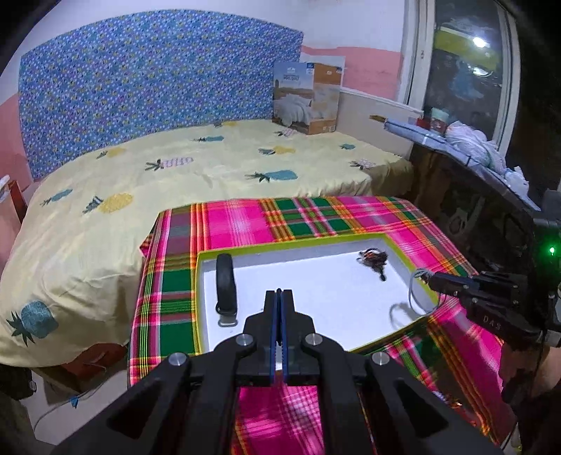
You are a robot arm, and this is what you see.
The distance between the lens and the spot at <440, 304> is 24.6cm.
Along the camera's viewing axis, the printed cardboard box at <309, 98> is 114.2cm out.
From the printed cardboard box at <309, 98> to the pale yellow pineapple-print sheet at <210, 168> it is 89.0cm.
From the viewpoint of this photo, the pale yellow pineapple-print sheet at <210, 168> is 71.1cm away.
